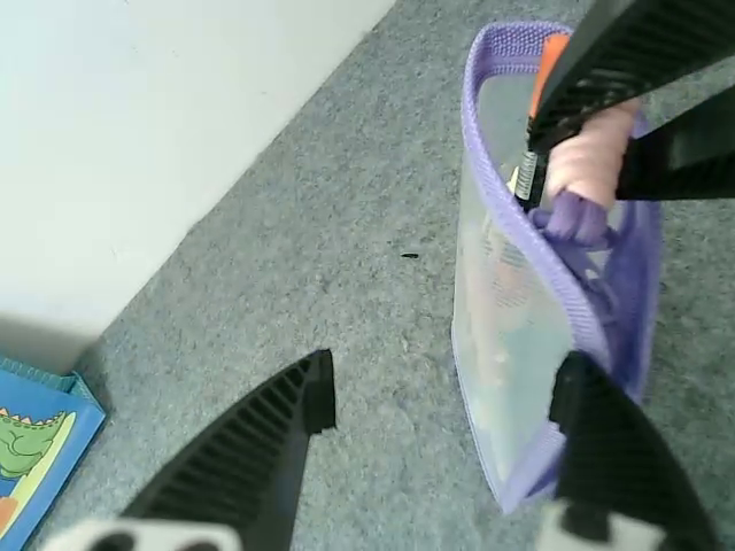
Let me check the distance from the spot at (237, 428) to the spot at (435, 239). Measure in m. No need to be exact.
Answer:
Looks like 0.26 m.
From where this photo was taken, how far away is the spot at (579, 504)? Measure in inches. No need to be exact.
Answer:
3 in, roughly.
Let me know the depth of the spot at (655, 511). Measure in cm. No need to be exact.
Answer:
Close to 7 cm.
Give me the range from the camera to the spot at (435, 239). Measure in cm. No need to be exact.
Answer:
Its depth is about 34 cm.
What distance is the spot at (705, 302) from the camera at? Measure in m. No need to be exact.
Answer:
The spot at (705, 302) sits about 0.27 m away.
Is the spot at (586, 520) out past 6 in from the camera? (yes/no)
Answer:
No
